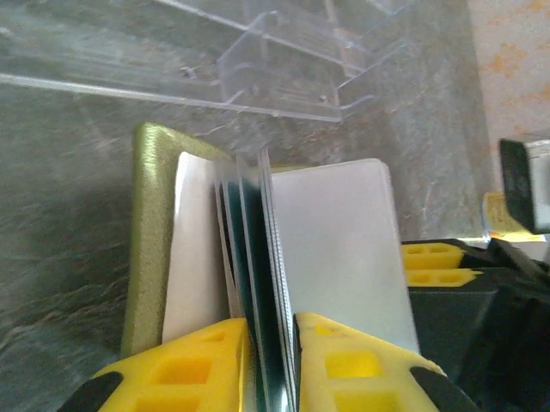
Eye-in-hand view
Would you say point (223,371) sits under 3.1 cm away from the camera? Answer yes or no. no
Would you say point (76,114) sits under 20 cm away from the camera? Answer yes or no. yes
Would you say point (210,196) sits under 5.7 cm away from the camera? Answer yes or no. no
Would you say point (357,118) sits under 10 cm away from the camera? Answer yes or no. no
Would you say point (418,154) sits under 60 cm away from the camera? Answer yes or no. yes
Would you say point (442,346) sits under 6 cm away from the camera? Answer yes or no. no
